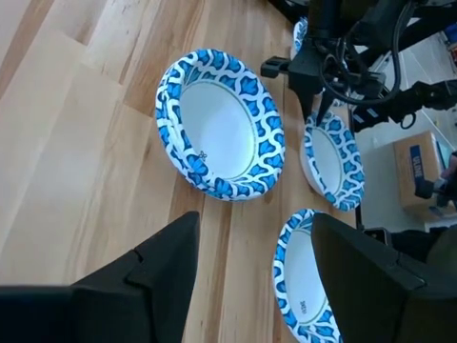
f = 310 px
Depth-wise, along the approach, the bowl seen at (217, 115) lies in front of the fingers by 32.7 centimeters.
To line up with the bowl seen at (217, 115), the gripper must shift left.
